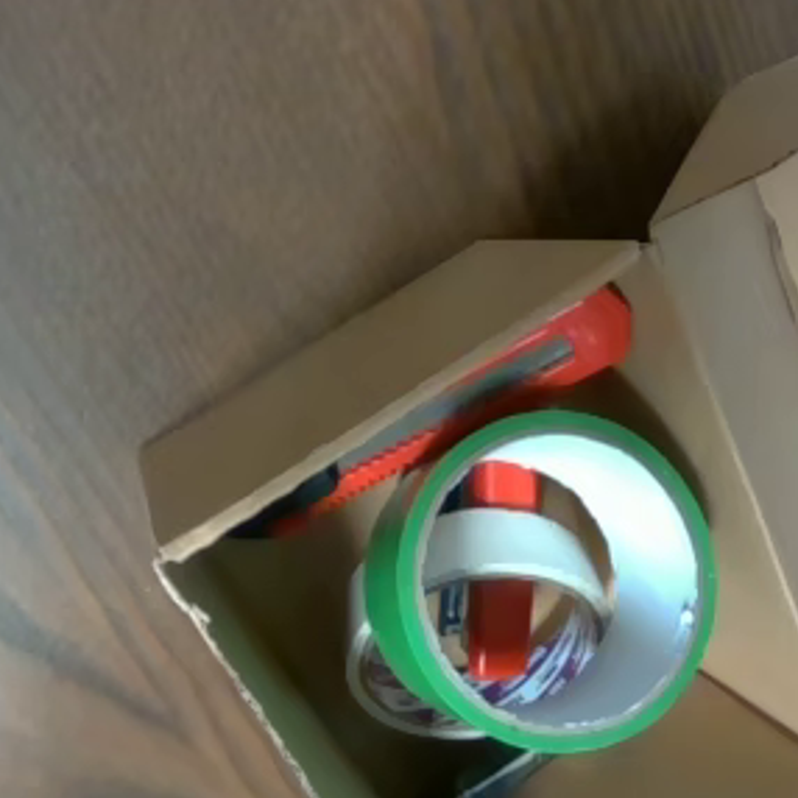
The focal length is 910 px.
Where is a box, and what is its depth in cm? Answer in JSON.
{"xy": [760, 428], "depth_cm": 27.2}
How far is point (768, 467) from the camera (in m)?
0.268
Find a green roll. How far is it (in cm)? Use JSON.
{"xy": [578, 447], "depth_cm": 24.7}
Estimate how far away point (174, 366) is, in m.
0.287
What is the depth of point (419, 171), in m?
0.298
